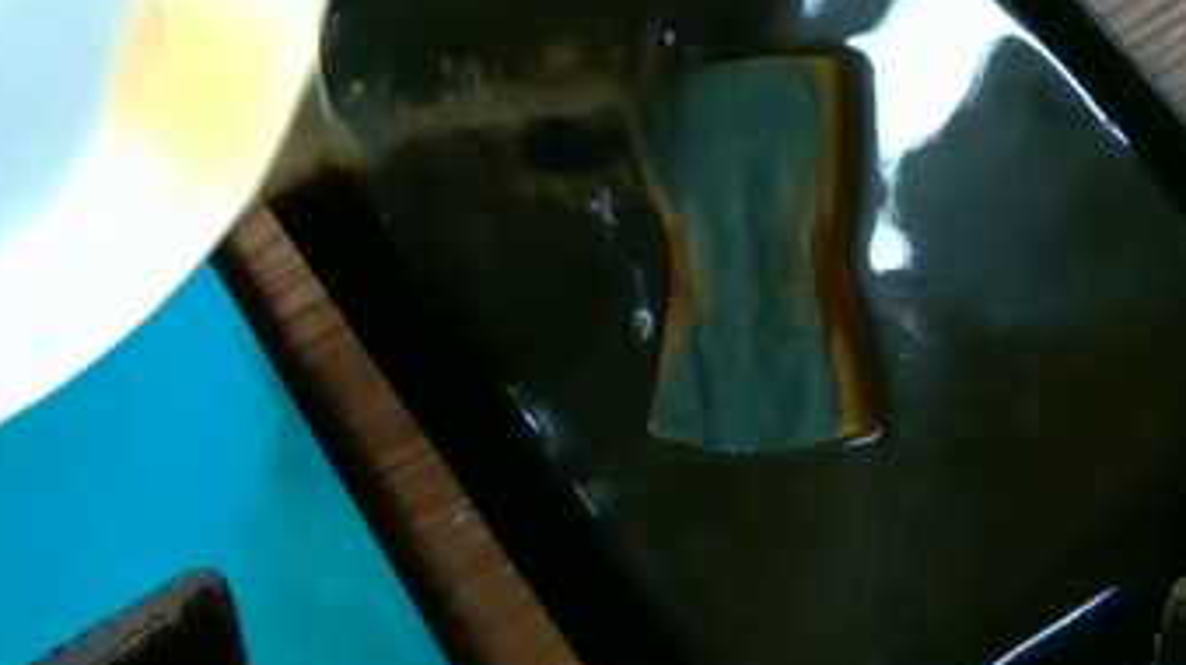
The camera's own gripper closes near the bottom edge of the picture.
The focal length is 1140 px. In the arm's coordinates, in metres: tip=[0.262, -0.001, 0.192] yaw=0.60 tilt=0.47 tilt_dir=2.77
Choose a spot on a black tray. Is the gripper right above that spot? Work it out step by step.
Black tray: at (1054, 477)
Going straight down, the gripper lands at: (914, 331)
Offset right in the image ≈ 0.035 m
Offset up in the image ≈ -0.034 m
Image right, in the arm's axes = (cos(yaw), sin(yaw)) = (cos(0.60), sin(0.60)) = (0.825, 0.565)
Image up, in the arm's axes = (-sin(yaw), cos(yaw)) = (-0.565, 0.825)
Move = offset right × image right + offset up × image up = 0.035 × (0.825, 0.565) + (-0.034) × (-0.565, 0.825) = (0.048, -0.008) m
New position = tip + move = (0.262, -0.001) + (0.048, -0.008) = (0.310, -0.009) m
Length of the move = √(0.048² + (-0.008)²) = 0.049 m
Lined up (within 0.02 m)? 0.049 ≥ 0.02, so no
